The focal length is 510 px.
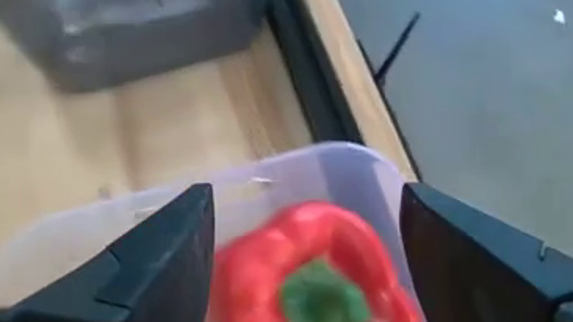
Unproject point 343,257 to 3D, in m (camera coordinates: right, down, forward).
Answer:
(0.019, 0.032, 0.174)

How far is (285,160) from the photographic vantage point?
0.181 m

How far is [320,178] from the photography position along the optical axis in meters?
0.185

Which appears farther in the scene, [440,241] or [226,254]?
[226,254]

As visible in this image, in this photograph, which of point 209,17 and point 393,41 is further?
point 393,41

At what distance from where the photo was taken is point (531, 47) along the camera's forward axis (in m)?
1.414

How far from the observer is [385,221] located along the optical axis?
17.7cm

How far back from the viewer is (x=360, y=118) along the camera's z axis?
0.271 metres

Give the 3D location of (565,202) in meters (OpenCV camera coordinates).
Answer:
(0.663, 0.096, 1.233)

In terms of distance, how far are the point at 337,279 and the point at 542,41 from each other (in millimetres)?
1489

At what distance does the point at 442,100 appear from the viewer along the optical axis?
1324mm

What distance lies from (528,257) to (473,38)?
1.470 metres

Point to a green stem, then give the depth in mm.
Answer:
[317,304], 158 mm

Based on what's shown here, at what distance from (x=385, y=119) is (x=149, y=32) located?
0.433 feet

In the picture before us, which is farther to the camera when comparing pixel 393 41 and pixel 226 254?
pixel 393 41

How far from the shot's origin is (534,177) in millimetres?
1252

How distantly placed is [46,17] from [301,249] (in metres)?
0.139

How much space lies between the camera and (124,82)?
0.268 m
